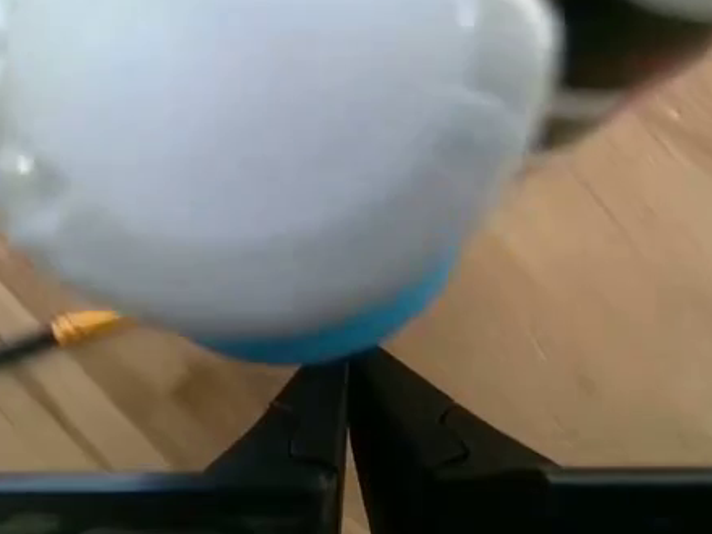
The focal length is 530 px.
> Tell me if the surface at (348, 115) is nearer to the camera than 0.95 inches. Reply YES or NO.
NO
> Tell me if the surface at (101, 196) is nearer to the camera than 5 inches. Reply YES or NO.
YES
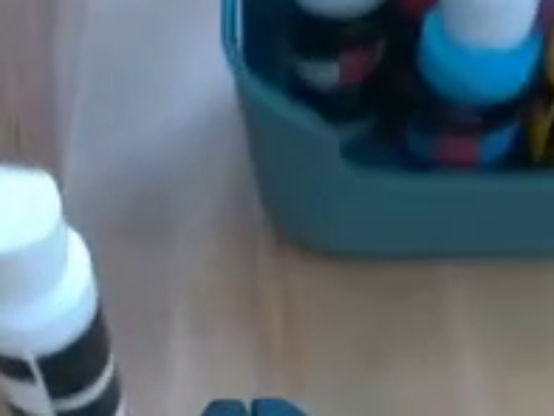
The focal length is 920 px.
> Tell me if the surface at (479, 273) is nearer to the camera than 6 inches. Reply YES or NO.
NO
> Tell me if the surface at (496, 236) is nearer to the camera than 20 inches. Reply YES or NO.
YES
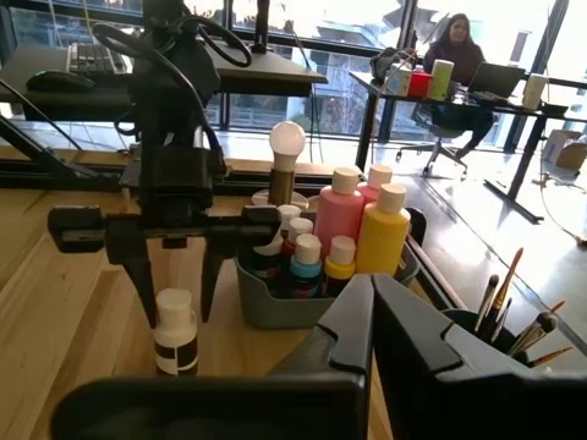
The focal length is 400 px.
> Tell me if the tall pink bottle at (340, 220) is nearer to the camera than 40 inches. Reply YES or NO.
YES
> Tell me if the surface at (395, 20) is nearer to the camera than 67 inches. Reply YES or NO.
NO
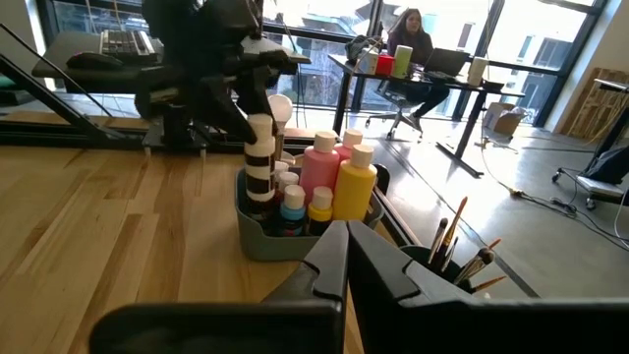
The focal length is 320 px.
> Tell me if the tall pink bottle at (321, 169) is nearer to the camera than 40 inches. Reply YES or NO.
YES
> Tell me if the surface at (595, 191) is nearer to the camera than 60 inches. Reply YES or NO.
NO
